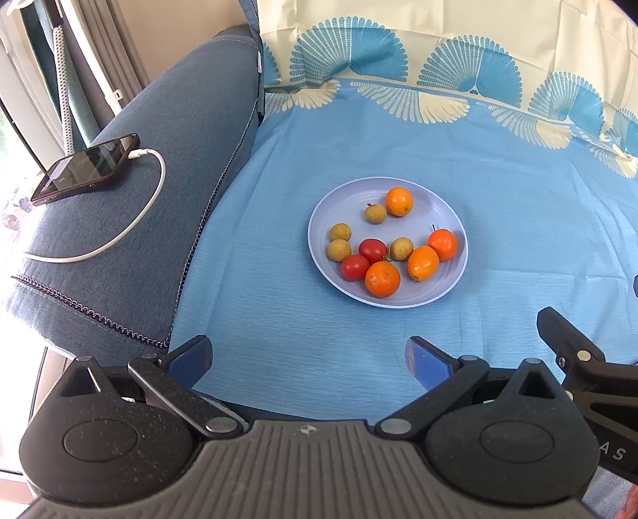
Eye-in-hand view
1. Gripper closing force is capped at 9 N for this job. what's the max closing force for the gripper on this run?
9 N
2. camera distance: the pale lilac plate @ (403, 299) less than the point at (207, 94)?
Yes.
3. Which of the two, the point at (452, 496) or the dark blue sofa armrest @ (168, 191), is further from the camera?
The dark blue sofa armrest @ (168, 191).
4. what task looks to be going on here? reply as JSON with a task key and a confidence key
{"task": "picking up or sorting small fruit on a plate", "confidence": "medium"}
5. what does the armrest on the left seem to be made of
blue denim-like fabric
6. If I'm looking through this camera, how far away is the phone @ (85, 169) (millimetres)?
244 mm.
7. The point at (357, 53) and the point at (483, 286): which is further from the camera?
The point at (357, 53).
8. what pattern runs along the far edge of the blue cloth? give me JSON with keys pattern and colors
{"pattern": "fan or shell shapes", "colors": ["blue", "cream"]}
